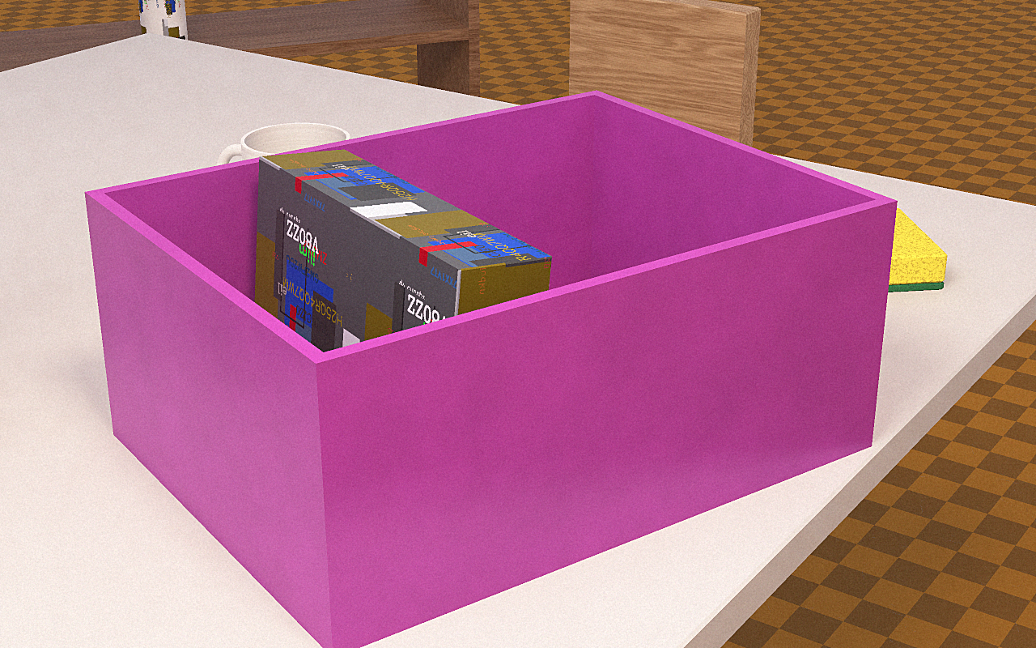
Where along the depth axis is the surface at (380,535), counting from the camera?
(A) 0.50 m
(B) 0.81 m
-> (B)
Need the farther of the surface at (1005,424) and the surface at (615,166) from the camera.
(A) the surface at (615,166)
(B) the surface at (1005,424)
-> (B)
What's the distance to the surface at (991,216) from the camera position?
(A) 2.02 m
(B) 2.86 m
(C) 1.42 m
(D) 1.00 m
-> (C)
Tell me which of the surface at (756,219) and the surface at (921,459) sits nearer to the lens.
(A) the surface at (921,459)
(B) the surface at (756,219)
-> (B)
